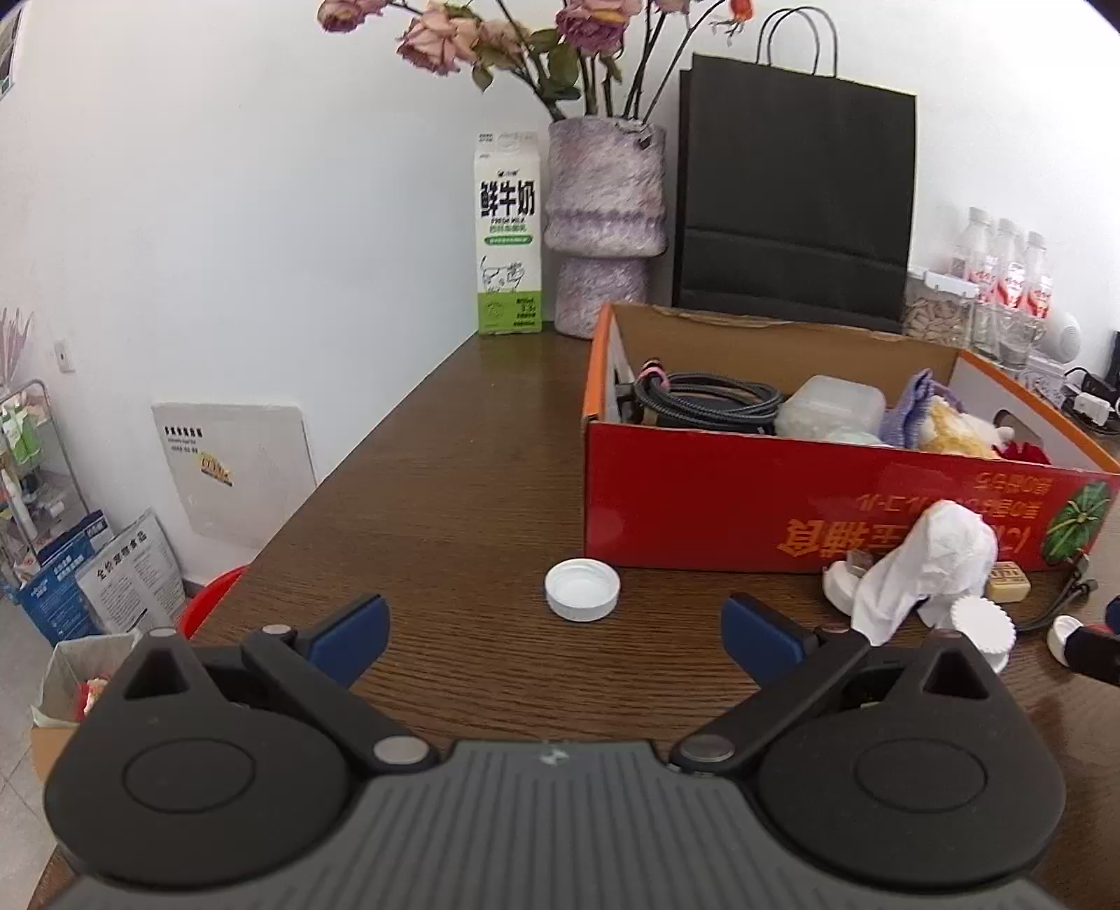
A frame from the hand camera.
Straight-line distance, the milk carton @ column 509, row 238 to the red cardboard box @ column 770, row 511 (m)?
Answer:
0.441 meters
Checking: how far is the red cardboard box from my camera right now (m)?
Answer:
0.202 meters
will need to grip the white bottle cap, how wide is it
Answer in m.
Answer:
0.030 meters
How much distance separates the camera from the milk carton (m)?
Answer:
0.525 meters
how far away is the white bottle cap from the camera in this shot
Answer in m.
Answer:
0.205 meters
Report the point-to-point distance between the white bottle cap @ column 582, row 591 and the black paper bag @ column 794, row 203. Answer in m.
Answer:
0.464 meters
